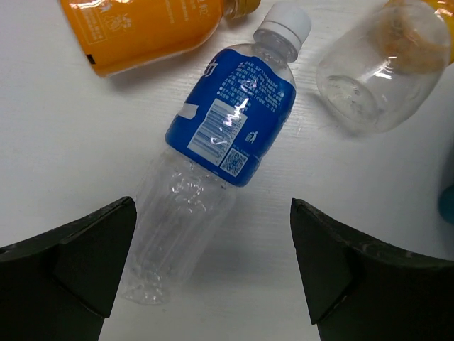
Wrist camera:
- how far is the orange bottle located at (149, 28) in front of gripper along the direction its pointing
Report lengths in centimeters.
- 7.6 cm
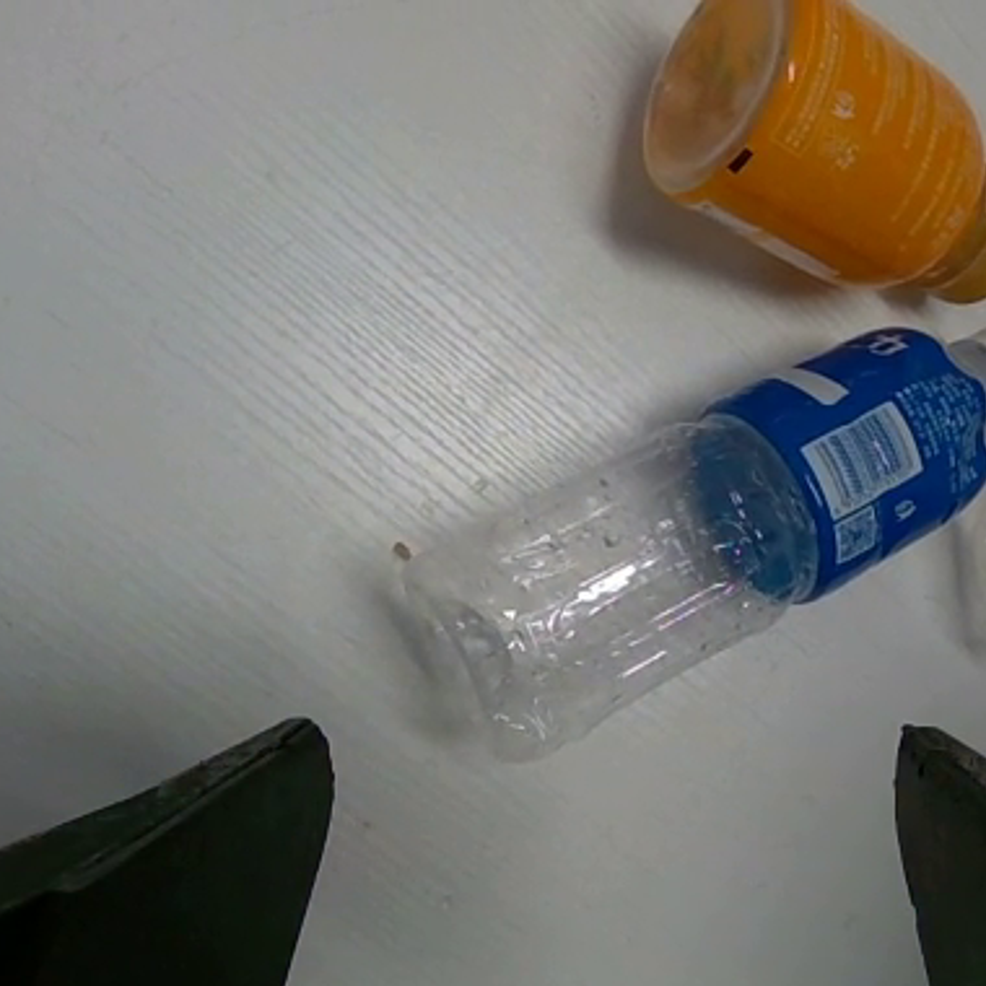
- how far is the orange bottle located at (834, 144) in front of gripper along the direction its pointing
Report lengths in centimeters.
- 17.4 cm
